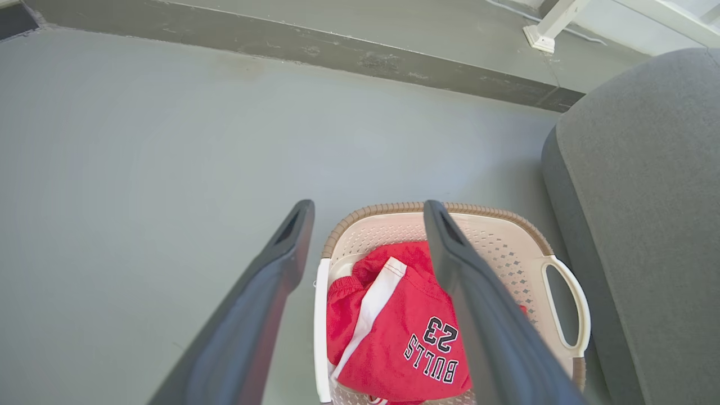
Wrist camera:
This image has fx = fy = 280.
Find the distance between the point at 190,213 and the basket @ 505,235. 16.2 inches
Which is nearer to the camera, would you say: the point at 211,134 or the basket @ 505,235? the basket @ 505,235
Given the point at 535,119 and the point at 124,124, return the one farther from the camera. the point at 535,119
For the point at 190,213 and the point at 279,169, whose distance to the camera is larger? the point at 279,169
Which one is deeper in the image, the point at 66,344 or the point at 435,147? the point at 435,147
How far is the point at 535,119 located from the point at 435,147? 12.3 inches
